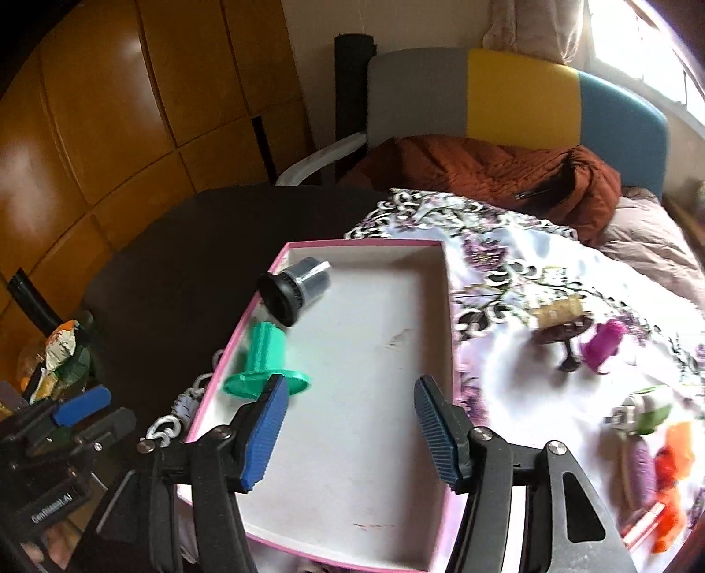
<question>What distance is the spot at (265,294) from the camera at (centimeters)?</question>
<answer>roughly 26.4 cm</answer>
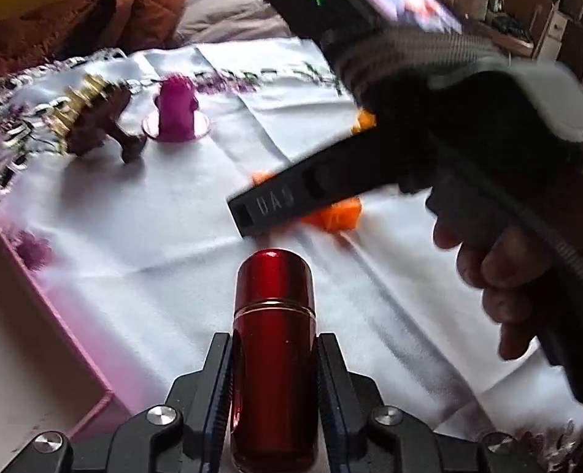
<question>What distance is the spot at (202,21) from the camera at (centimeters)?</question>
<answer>roughly 59.4 cm</answer>
